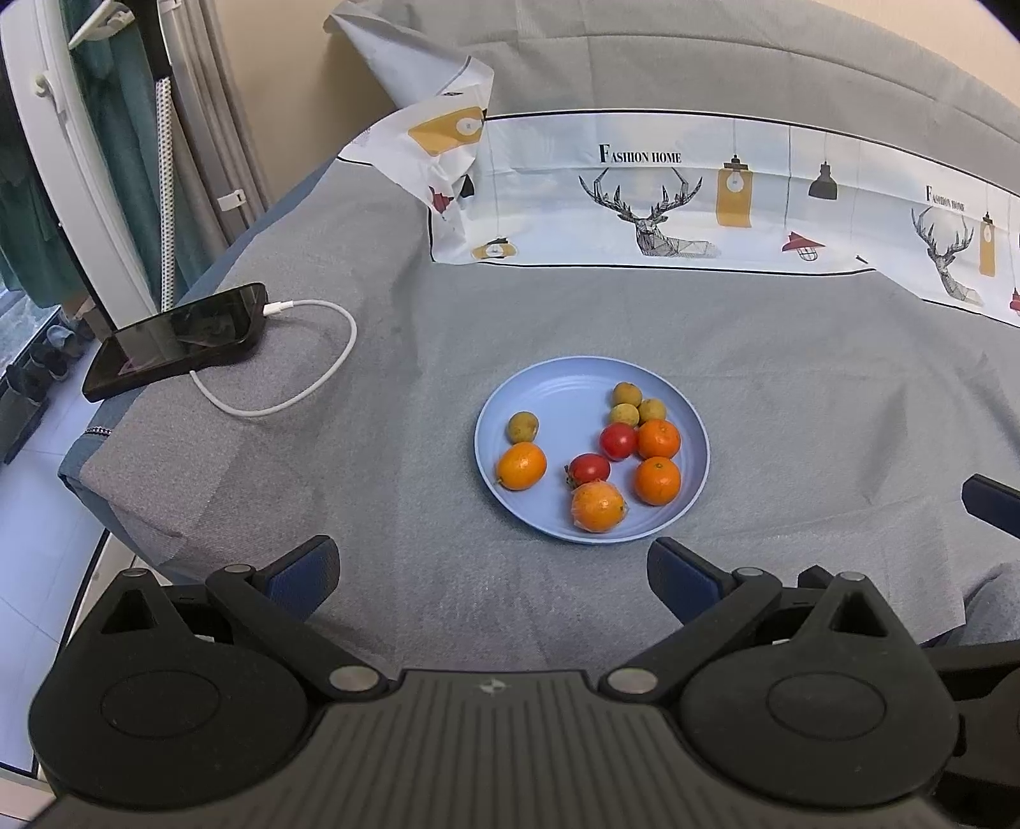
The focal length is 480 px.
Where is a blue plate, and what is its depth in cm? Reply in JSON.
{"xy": [568, 393], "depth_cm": 43.3}
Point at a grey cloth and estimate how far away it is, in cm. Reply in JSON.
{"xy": [848, 401], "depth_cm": 40.3}
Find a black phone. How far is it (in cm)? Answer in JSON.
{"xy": [217, 329], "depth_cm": 27.8}
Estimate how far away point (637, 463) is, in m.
0.378
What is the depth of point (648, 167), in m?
0.605
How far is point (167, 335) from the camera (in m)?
0.280
